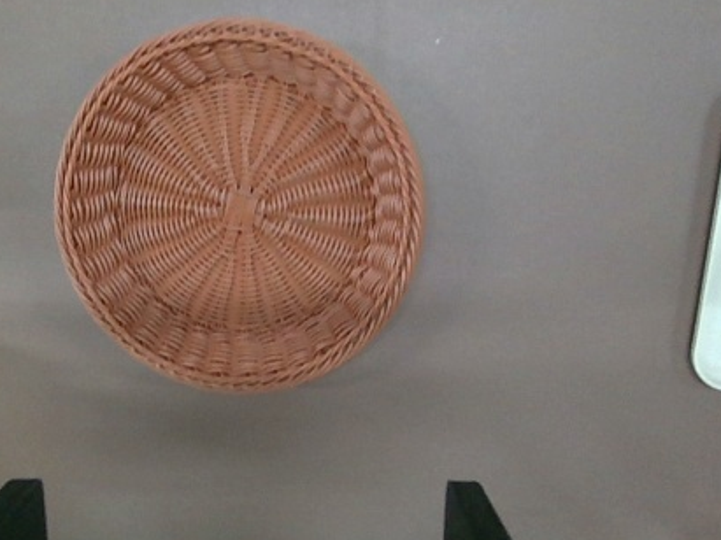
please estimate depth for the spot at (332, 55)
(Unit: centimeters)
About 51 cm.
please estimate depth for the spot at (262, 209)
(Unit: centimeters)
About 57 cm.
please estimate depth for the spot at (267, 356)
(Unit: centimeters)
About 57 cm.
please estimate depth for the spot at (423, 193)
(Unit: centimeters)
About 53 cm.
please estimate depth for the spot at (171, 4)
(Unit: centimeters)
About 55 cm.
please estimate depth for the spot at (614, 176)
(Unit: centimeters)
About 59 cm.
